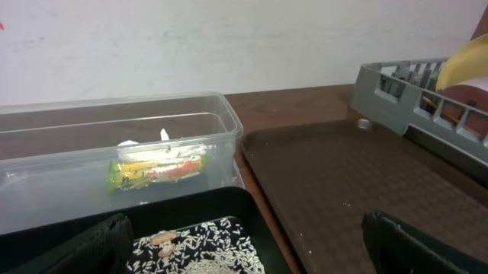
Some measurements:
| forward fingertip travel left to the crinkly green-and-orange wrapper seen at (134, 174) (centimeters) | 14.4 |
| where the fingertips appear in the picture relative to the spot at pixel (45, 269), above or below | above |
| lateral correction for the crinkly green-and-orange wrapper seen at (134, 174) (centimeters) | left 11.7 |
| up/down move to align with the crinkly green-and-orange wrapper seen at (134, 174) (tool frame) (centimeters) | down 7.7 |
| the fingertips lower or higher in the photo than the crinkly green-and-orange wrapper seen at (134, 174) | lower |
